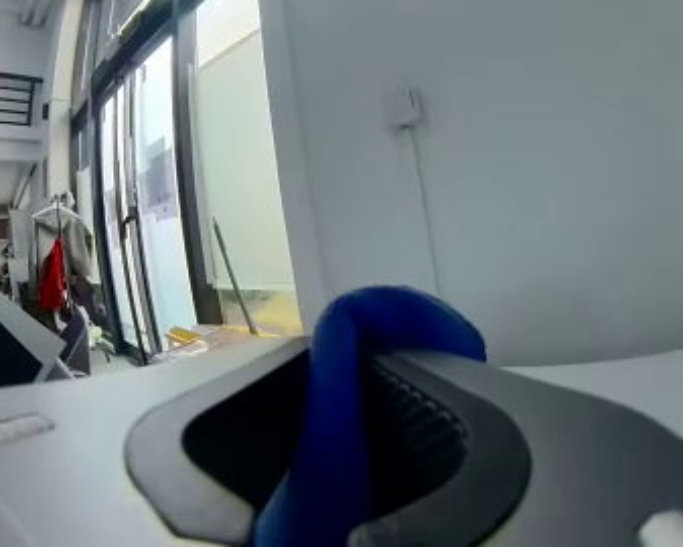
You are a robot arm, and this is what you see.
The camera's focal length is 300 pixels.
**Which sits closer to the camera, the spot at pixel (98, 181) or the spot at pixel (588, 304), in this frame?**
The spot at pixel (588, 304) sits closer.

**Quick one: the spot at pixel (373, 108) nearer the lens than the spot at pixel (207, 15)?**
Yes

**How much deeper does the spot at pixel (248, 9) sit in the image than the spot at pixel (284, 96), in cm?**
The spot at pixel (248, 9) sits 35 cm further back.

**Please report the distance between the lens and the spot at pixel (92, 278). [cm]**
Its depth is about 243 cm.

